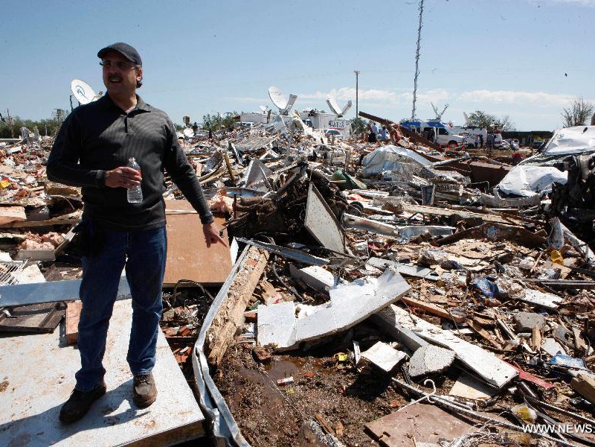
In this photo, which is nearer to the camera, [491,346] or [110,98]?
[110,98]

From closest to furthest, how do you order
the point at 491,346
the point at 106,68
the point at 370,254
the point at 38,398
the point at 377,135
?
the point at 106,68 < the point at 38,398 < the point at 491,346 < the point at 370,254 < the point at 377,135

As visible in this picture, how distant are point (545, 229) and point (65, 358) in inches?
292

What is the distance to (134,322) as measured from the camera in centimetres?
218

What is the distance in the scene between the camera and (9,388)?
2284mm

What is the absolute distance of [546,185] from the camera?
30.2 ft

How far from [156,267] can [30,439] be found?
1.02 meters

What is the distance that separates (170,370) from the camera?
8.22ft

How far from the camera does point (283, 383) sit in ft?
9.73

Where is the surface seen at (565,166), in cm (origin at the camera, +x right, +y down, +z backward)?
(702, -149, -999)

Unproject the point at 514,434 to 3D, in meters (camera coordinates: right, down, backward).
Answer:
(1.34, 1.30, -2.36)

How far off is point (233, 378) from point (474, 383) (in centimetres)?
183

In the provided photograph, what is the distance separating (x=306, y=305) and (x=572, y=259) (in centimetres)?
417

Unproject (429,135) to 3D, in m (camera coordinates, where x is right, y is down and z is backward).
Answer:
(10.72, -7.15, -31.09)

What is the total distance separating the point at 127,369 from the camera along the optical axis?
2476mm

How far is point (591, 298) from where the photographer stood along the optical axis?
4459 mm

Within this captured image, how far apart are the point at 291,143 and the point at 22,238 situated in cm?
1502

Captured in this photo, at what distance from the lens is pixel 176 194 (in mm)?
9411

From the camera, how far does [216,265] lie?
425 cm

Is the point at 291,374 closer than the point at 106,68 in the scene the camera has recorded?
No

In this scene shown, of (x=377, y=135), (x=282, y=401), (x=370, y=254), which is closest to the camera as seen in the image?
(x=282, y=401)

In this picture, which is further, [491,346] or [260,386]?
[491,346]

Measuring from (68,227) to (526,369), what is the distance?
6.32m
